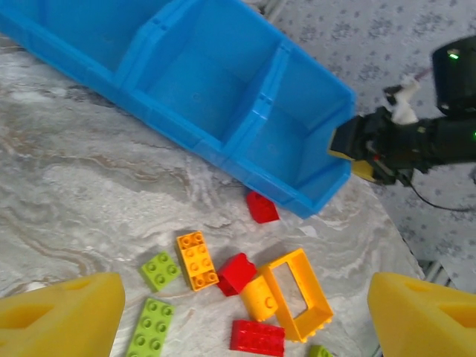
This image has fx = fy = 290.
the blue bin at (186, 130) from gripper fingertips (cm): 29.1
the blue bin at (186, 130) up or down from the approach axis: down
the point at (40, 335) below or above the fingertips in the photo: below
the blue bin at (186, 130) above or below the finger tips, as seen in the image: above
